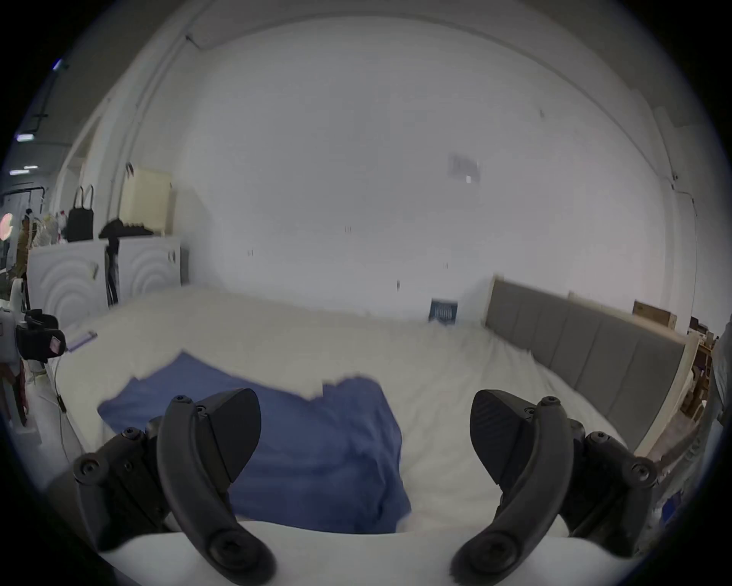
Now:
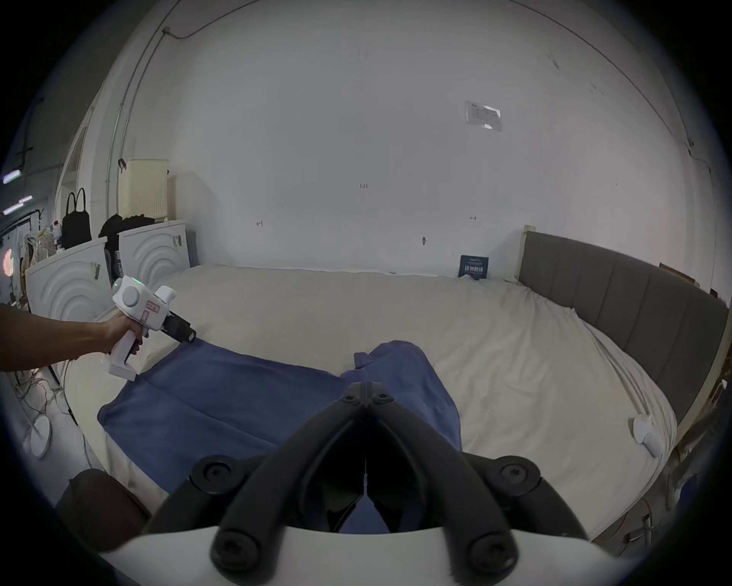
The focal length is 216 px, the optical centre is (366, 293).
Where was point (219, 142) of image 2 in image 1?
[221, 168]
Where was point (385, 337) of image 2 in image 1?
[350, 369]
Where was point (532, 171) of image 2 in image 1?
[506, 223]
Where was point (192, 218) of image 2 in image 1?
[188, 236]
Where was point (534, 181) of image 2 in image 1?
[506, 233]
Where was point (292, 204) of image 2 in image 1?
[282, 239]
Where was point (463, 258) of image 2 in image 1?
[434, 302]
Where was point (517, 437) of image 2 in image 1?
[451, 458]
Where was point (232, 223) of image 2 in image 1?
[224, 248]
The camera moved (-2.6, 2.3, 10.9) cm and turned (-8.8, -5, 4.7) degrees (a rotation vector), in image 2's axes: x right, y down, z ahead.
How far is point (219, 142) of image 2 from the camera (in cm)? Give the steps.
Match in image 1: (221, 168)
Lens distortion: too large to triangulate
Estimated depth: about 103.4 cm
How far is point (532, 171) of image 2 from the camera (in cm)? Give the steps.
Match in image 1: (506, 223)
Lens distortion: too large to triangulate
Estimated depth: about 90.9 cm
